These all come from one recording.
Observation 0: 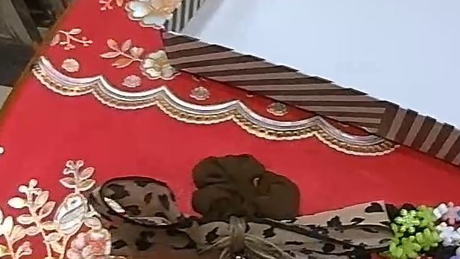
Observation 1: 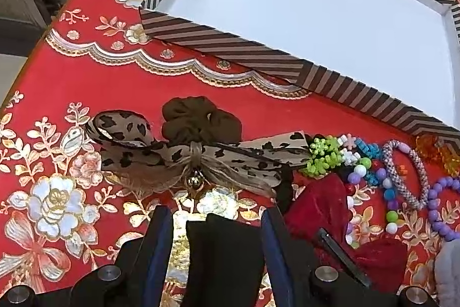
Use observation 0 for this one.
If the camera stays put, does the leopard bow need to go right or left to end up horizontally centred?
left
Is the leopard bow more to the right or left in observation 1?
left
